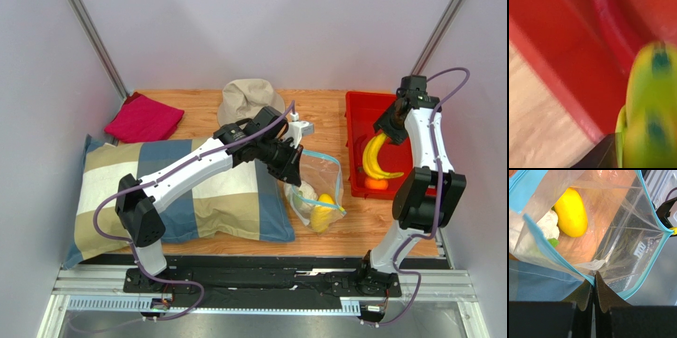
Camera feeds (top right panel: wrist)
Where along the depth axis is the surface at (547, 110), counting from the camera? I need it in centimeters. 36.0
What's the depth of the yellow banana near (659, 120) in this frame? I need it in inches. 5.1
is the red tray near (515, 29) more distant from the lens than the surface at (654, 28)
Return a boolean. false
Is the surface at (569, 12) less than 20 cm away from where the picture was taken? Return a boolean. false
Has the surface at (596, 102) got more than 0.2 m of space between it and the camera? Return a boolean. true
